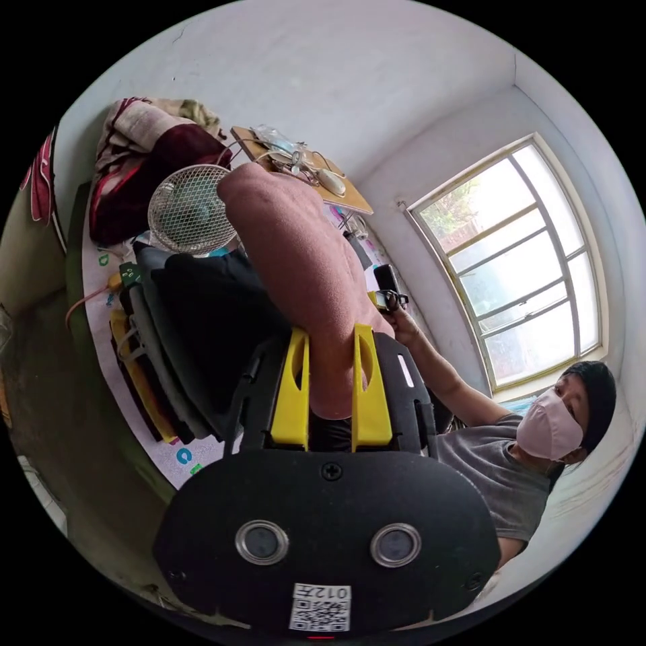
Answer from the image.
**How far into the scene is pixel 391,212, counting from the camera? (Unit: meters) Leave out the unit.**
2.253

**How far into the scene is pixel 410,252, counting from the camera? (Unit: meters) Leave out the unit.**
2.330

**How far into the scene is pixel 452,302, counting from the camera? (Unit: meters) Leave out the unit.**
2.247

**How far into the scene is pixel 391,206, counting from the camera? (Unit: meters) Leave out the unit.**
2.214

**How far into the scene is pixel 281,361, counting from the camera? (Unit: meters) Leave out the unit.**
0.093

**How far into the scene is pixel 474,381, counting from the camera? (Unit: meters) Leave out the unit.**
2.427

